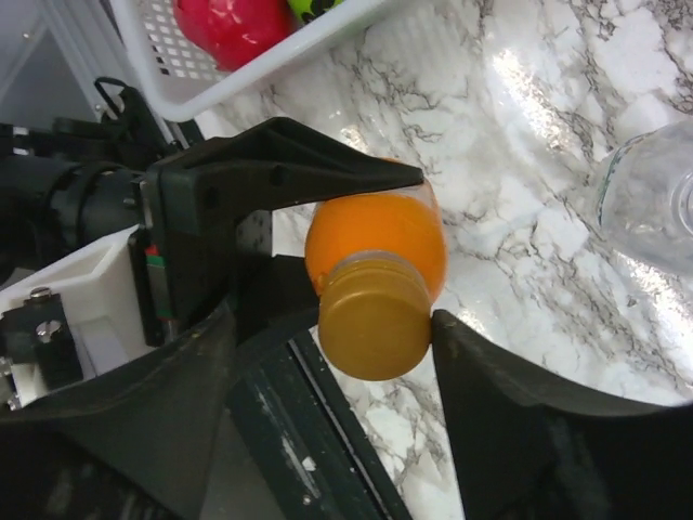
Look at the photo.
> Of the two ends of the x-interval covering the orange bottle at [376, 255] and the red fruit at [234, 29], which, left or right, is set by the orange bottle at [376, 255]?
right
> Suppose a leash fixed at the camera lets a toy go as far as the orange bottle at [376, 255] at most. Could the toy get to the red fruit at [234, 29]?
no
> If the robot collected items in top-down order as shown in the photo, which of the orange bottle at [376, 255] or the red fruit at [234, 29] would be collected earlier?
the red fruit
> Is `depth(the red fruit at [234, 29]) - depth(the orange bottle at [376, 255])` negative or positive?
positive
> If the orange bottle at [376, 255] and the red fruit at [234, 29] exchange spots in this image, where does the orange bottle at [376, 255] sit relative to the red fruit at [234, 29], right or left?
left
